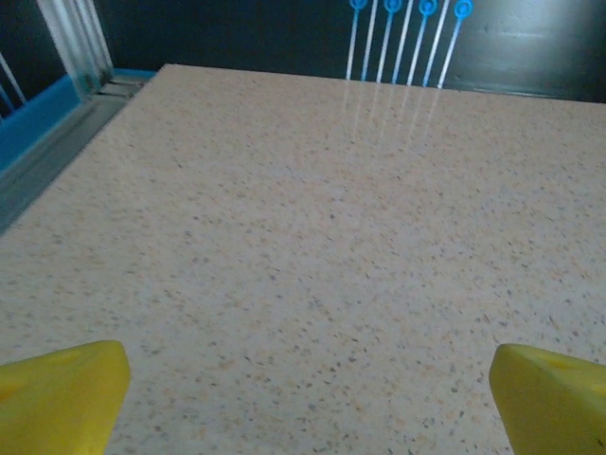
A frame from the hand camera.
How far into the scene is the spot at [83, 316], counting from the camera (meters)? 0.208 meters.
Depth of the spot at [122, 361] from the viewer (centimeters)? 9.1 centimeters.
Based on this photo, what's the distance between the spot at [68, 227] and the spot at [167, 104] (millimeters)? 188 millimeters.
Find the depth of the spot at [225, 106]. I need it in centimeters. 39.3 centimeters.
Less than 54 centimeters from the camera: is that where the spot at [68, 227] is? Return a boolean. True
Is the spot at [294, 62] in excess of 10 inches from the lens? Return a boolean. True
